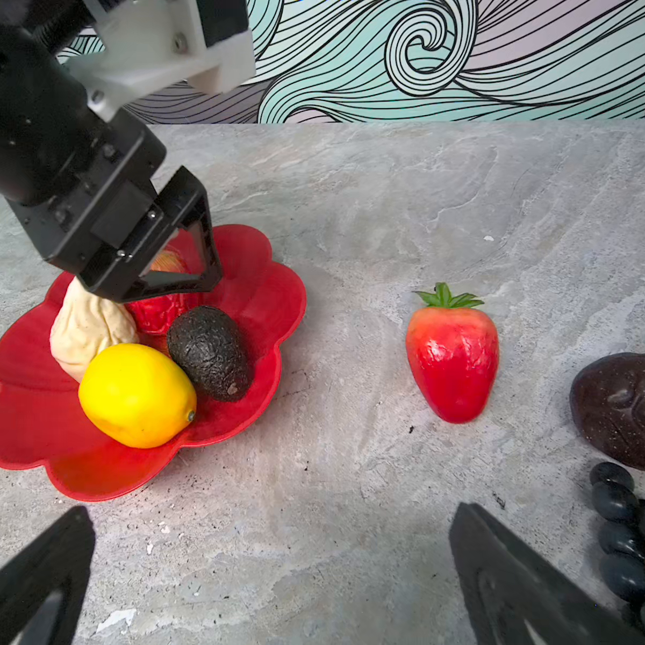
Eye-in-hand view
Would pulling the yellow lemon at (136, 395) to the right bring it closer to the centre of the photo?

Yes

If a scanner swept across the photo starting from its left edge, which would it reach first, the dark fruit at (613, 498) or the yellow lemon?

The yellow lemon

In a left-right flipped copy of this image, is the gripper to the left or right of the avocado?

Left

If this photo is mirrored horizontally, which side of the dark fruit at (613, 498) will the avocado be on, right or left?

Right

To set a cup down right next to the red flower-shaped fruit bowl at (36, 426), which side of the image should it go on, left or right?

Left

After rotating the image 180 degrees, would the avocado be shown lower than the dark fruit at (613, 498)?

Yes

